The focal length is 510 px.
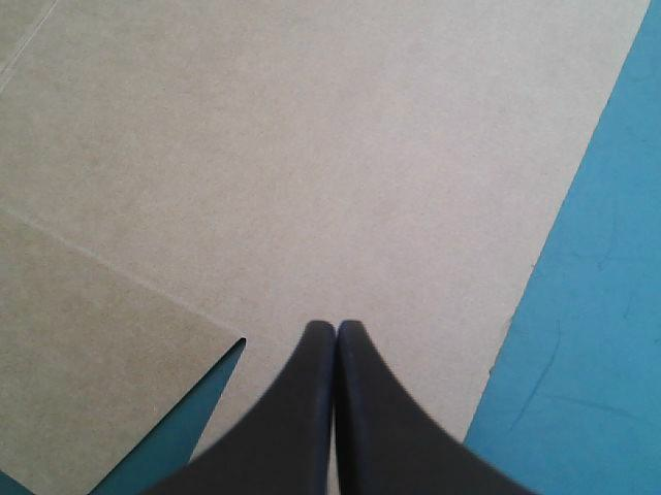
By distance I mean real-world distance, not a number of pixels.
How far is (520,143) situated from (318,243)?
4.24 inches

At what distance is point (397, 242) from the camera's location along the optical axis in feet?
0.77

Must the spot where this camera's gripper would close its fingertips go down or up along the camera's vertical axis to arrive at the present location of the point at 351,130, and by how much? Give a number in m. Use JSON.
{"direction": "up", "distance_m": 0.078}

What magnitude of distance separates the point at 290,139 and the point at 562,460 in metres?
0.18

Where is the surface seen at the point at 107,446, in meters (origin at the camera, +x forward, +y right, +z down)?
(0.218, -0.094, 0.095)

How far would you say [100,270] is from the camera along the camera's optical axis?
23.6 cm

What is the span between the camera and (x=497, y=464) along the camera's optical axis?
0.21 metres

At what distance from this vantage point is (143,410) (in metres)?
0.22

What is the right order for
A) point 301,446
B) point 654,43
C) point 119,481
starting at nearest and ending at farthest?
point 301,446 < point 119,481 < point 654,43

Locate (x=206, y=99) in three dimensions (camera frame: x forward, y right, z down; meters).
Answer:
(0.257, -0.062, -0.062)

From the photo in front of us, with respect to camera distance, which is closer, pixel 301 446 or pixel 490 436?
pixel 301 446

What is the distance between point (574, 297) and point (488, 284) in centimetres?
3.8

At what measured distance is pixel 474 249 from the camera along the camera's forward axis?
23.3 cm

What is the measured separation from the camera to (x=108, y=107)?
0.26m

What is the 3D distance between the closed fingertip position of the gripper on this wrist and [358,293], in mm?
108

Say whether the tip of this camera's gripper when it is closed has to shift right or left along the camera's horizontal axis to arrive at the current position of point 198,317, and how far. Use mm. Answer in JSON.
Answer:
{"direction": "left", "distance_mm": 60}

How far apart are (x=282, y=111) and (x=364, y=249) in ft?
0.26

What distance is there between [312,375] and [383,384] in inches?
0.50

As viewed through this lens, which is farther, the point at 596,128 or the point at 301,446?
the point at 596,128

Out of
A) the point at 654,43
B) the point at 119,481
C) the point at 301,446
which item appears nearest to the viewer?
the point at 301,446

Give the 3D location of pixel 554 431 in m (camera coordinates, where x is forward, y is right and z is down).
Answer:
(0.214, 0.093, 0.087)

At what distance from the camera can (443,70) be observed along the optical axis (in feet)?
0.84

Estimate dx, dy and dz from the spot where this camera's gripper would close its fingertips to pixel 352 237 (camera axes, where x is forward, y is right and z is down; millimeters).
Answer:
(114, 10, -25)

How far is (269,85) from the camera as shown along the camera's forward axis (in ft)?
0.84

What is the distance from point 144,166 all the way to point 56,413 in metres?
0.12

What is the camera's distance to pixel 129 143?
251mm

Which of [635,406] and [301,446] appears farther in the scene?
[635,406]
